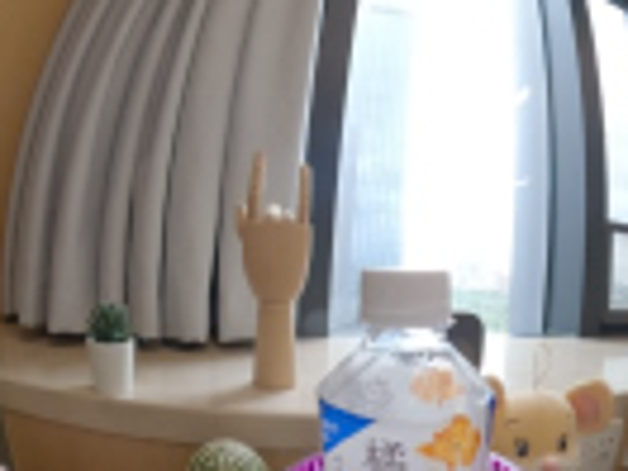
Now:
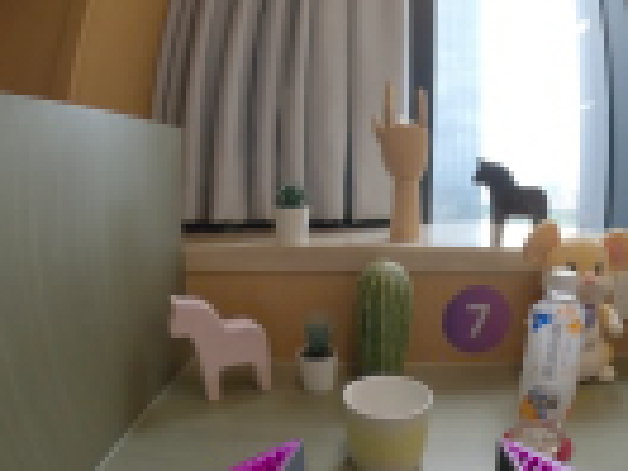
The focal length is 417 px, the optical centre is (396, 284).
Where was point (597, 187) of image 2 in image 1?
[534, 284]
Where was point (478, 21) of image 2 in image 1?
[400, 84]
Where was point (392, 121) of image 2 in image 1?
[259, 211]
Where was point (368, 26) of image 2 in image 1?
[259, 80]
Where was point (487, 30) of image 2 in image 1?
[411, 96]
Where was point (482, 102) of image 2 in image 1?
[399, 184]
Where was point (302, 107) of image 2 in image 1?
[160, 185]
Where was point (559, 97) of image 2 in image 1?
[492, 178]
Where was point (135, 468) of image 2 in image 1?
out of view
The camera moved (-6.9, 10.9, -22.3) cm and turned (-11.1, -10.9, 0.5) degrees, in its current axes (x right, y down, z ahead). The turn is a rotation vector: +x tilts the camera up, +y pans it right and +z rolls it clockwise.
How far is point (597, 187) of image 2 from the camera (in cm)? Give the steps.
In image 1: (534, 284)
Lens distortion: too large to triangulate
Estimated depth ≈ 129.9 cm
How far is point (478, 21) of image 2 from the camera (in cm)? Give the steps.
In image 1: (400, 84)
Lens distortion: too large to triangulate
Estimated depth ≈ 110.9 cm
